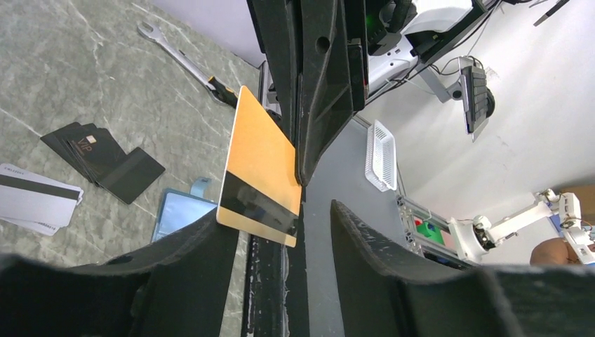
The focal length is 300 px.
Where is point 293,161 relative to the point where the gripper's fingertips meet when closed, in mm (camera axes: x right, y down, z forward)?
(4, -23, 22)

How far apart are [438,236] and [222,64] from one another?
844 mm

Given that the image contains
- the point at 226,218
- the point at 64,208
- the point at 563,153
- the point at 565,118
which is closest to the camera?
the point at 226,218

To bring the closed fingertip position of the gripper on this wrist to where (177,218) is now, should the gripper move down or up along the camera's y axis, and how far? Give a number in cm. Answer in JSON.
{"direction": "down", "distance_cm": 5.3}

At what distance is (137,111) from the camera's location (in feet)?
1.637

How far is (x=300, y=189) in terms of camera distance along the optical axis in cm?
18.1

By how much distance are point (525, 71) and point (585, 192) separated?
4.466 feet

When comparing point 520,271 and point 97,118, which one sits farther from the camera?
point 97,118

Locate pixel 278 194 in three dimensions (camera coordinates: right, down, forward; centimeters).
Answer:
(-0.9, 1.2, 14.9)

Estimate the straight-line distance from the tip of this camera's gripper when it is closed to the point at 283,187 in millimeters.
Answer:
11

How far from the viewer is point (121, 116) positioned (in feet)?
1.563

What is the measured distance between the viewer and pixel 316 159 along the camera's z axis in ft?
0.615

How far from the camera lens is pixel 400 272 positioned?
65mm

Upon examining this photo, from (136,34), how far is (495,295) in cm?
69.6

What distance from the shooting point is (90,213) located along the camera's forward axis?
0.383 meters

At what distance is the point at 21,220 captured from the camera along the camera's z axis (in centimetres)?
33.3

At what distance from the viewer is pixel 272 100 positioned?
74.7 centimetres

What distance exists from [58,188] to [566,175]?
8.026ft

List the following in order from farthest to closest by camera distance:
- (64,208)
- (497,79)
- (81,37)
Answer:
(497,79)
(81,37)
(64,208)

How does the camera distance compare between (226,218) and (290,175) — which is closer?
(226,218)

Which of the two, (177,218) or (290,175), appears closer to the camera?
(290,175)

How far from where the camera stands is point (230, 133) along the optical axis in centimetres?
61.4

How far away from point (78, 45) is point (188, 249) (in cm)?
56.3

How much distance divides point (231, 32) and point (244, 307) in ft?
2.088

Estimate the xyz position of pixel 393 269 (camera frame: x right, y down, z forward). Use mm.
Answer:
(22, 22, 67)

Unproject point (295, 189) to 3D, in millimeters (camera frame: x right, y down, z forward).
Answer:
(-1, 11, 172)

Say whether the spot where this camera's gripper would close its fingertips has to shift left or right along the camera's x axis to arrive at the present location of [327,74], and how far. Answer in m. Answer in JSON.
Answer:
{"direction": "right", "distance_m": 0.026}
